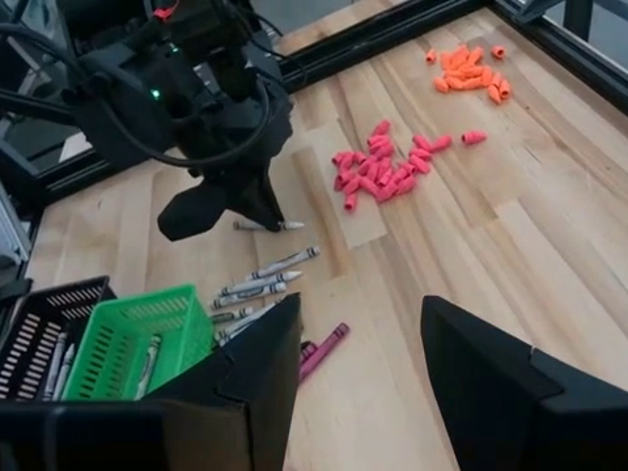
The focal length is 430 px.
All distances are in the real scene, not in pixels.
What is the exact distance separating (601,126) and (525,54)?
0.495 ft

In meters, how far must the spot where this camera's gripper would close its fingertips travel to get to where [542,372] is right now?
0.049

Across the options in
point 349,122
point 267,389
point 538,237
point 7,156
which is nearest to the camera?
point 267,389

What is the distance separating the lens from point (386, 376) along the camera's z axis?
0.329 m

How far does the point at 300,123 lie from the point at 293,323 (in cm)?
50.8

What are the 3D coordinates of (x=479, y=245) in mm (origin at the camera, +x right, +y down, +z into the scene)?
(146, 9, 370)

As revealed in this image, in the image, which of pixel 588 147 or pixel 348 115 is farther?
pixel 348 115

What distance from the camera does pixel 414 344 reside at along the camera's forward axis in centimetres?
33.7

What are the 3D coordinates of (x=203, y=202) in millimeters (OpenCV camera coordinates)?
(-96, -29, 373)

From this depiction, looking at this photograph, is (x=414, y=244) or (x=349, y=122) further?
(x=349, y=122)

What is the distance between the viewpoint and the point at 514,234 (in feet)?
1.193

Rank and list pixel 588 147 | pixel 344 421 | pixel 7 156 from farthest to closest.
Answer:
pixel 7 156
pixel 588 147
pixel 344 421

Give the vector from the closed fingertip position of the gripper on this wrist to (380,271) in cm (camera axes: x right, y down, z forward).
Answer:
(4.8, 1.4, 28.1)

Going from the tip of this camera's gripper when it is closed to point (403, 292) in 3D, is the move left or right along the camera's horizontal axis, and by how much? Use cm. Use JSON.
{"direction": "right", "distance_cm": 6.5}

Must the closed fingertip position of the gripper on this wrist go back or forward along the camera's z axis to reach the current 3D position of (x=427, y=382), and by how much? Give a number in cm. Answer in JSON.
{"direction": "forward", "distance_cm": 20.7}

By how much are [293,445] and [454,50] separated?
0.496m

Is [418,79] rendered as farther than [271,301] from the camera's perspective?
Yes

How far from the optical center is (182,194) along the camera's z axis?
0.399m

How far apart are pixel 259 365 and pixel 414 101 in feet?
1.648

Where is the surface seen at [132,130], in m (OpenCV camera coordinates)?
(-0.126, -0.074, 0.300)

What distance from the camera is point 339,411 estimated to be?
326 mm

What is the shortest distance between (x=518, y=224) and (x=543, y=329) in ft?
0.327

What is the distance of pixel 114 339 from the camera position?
1.362 ft

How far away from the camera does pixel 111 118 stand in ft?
0.964

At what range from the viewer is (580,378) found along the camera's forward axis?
0.063m

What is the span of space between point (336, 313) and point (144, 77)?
0.791 feet

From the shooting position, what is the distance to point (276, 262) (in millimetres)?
437
